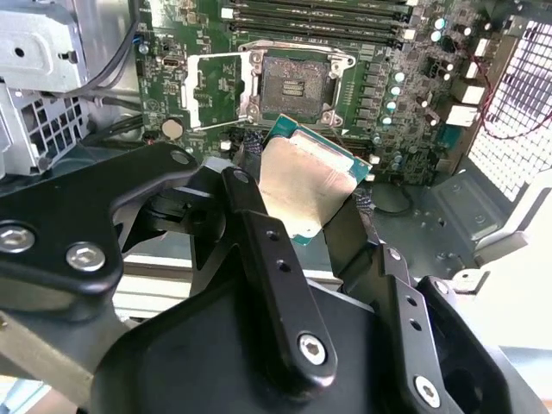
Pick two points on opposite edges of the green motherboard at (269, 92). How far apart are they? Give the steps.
True size ~ 28.6 cm
Edge pixels: (141, 92), (449, 92)
Apparent size = 449 - 141 = 308 px
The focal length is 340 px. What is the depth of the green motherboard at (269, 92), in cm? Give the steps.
Distance = focal length * true size / apparent size = 340 * 28.6 / 308 = 31.6 cm
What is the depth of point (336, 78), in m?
0.306
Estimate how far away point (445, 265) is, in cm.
26.0
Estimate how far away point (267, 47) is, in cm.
29.0
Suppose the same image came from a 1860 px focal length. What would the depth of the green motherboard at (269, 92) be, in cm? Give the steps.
Distance = focal length * true size / apparent size = 1860 * 28.6 / 308 = 172.7 cm
